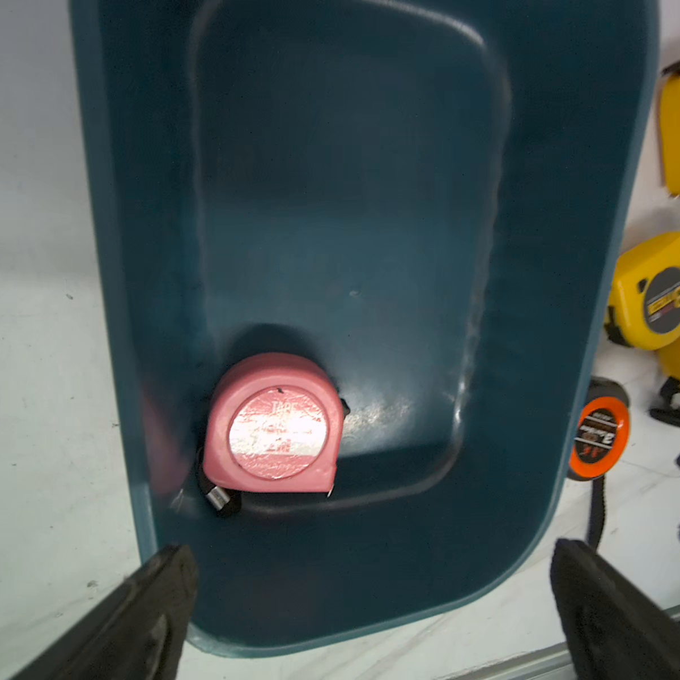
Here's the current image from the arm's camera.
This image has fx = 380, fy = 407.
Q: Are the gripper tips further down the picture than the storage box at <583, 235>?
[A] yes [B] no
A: A
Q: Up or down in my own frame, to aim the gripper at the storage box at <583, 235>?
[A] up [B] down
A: A
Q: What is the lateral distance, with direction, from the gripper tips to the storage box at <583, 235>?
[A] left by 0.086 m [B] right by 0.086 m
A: B
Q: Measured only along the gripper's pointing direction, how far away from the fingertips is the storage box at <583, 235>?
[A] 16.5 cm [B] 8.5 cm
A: B
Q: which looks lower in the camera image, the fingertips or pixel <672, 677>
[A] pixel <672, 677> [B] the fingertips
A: A
